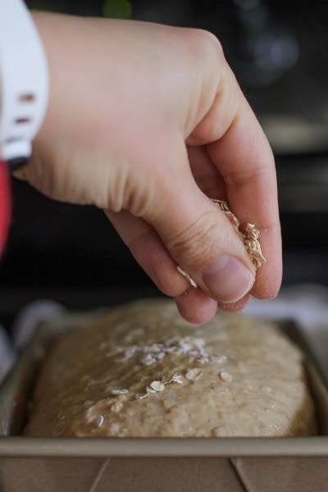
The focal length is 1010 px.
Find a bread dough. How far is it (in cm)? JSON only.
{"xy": [172, 377], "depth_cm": 38.4}
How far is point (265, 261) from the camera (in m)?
0.38
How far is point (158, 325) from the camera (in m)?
0.46
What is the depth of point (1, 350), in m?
0.51
